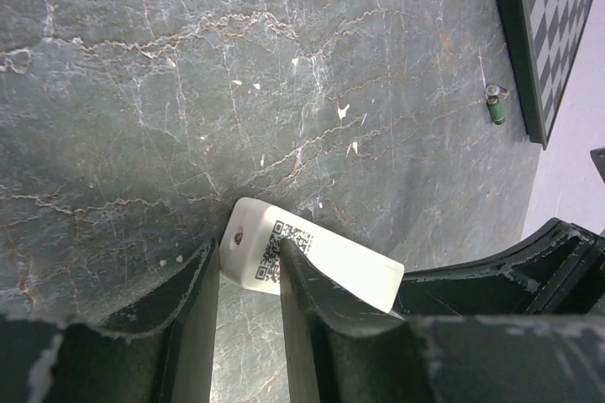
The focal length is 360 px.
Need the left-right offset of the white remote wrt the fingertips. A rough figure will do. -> From here, 7 cm to the right.
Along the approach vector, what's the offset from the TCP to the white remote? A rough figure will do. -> Something like 2 cm.
